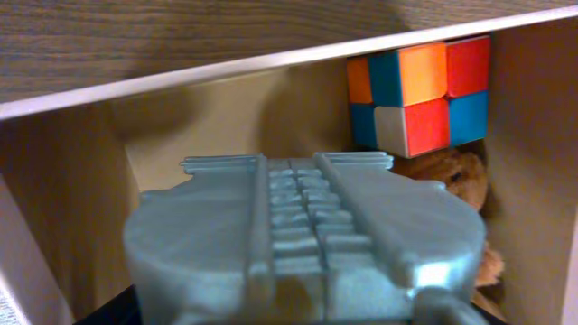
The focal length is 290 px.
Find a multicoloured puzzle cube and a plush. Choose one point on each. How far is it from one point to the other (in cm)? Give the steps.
Multicoloured puzzle cube: at (418, 85), depth ≈ 12.4 cm
Plush: at (454, 167), depth ≈ 13.3 cm
Offset in the image plane ≈ 4.1 cm
Depth offset = 13.3 - 12.4 = 0.9 cm
Distance = sqrt(offset in the image plane^2 + depth offset^2) = sqrt(4.1^2 + 0.9^2) = 4.2 cm
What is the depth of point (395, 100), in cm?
12.9
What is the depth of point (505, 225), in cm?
13.5
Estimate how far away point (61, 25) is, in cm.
13.2
